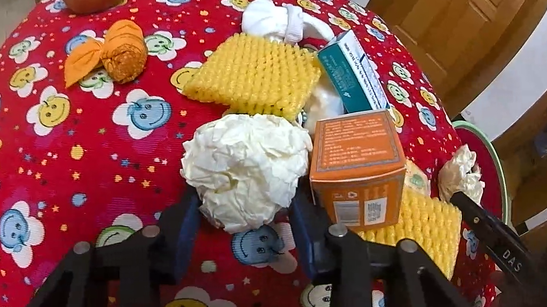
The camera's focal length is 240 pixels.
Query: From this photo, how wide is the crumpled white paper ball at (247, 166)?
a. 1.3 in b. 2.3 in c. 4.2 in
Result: b.
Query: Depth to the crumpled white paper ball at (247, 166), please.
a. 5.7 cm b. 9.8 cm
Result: b.
